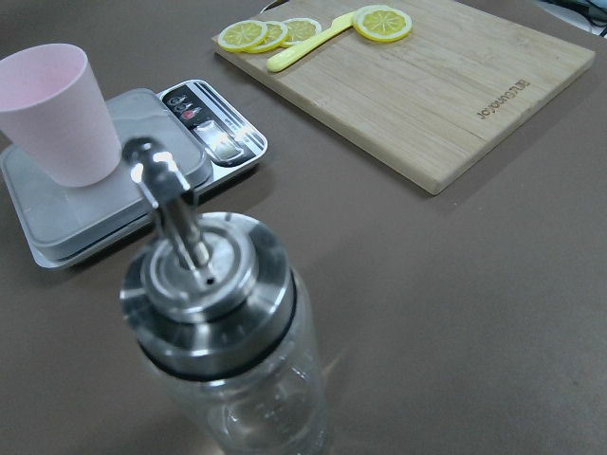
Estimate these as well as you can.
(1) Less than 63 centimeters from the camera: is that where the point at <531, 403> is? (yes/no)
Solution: Yes.
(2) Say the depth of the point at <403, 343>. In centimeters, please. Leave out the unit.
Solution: 28.2
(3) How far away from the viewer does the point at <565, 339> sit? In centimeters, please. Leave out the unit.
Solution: 27.3
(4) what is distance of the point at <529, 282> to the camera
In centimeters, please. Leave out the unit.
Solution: 29.9
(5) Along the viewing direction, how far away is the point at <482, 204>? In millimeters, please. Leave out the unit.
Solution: 344
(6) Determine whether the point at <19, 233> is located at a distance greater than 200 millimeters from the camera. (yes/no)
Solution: Yes.
